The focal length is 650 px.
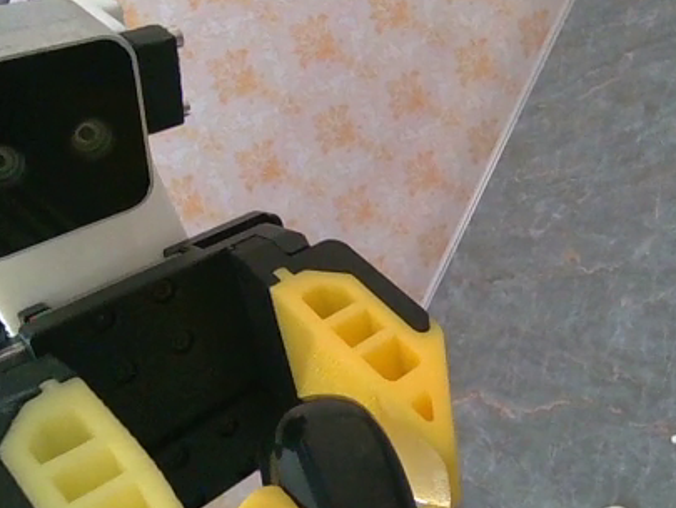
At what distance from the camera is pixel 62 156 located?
136 millimetres

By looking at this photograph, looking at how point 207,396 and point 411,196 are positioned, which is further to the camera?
point 411,196

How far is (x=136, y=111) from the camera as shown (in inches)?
5.55

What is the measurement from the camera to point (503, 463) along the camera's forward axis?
0.555 m

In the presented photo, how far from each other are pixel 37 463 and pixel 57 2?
0.091 metres

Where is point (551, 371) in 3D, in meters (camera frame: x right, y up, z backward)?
(0.183, -0.101, -0.544)

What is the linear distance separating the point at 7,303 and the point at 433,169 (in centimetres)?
68.1

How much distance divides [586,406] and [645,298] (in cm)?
9.6

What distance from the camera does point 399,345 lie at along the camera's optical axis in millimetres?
146

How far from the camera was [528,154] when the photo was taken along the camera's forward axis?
678mm

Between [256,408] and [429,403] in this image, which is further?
[256,408]

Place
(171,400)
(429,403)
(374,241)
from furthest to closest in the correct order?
(374,241)
(171,400)
(429,403)

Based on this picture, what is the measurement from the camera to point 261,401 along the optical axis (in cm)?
18.5

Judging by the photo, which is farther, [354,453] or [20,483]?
[20,483]

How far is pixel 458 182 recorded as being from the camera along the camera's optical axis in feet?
2.671

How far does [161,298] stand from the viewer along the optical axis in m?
0.161

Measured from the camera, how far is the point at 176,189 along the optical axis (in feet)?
2.298

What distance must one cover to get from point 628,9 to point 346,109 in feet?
0.996

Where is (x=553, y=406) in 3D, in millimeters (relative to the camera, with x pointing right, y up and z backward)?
(180, -128, -529)

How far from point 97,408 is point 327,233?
2.127 feet

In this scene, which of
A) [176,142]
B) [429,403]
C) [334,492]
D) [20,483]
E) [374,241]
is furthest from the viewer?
[374,241]

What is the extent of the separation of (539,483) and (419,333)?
42.8cm

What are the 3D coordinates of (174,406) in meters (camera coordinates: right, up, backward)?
(-0.042, -0.040, -0.170)
